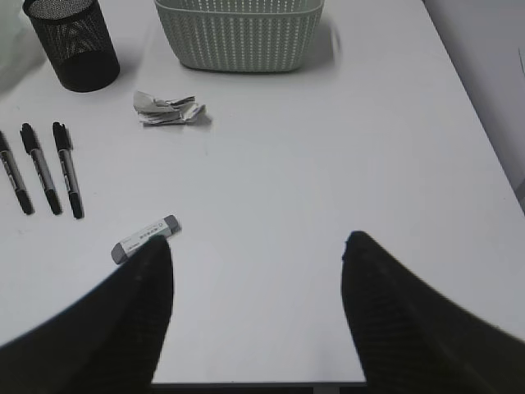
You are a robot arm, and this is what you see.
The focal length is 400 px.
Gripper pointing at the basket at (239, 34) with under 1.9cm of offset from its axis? no
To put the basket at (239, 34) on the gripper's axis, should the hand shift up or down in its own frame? up
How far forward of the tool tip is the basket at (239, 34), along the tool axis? 15.6in
